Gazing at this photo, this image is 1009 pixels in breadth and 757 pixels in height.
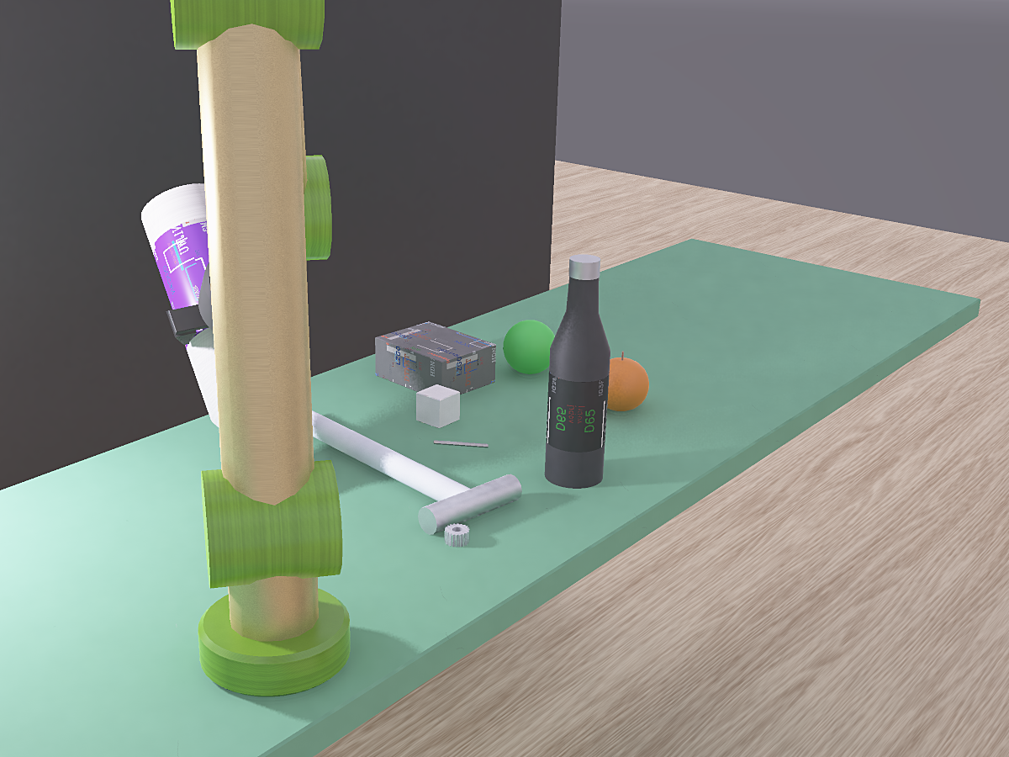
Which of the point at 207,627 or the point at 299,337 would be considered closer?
the point at 299,337

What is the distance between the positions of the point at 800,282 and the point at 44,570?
50.15 inches

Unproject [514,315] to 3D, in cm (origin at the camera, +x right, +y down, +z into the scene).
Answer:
(1.4, -8.8, 182.1)

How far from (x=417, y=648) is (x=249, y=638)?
5.36 inches

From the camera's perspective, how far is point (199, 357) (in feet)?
4.18

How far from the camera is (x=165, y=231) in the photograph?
1307mm

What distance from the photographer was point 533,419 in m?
1.47

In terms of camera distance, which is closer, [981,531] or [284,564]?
[284,564]

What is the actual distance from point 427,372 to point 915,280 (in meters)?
3.72

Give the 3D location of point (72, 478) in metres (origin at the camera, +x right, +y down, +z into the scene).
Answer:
(-0.431, 0.099, 1.299)

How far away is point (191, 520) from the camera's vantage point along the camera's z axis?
1222mm

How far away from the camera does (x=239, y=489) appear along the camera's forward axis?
0.93 metres

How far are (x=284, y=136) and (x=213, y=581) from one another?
32.1 centimetres

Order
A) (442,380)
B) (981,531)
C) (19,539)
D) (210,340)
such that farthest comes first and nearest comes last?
(981,531) > (442,380) > (210,340) > (19,539)

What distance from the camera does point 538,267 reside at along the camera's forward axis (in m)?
2.44

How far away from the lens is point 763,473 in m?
3.22

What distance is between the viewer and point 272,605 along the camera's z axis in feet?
3.15

